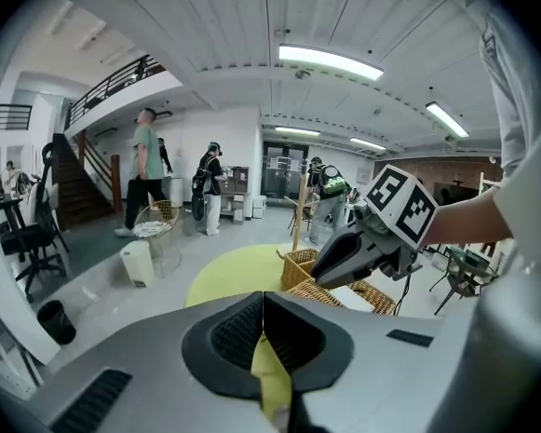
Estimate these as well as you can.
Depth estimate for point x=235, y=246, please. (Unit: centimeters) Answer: 215.5 centimeters
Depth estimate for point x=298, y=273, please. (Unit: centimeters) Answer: 37.2 centimeters
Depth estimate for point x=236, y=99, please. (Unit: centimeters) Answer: 259.0 centimeters
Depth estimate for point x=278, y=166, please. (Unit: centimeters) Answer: 498.6 centimeters
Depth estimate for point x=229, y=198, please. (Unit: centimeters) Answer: 318.7 centimeters
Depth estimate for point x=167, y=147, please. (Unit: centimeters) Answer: 295.8 centimeters
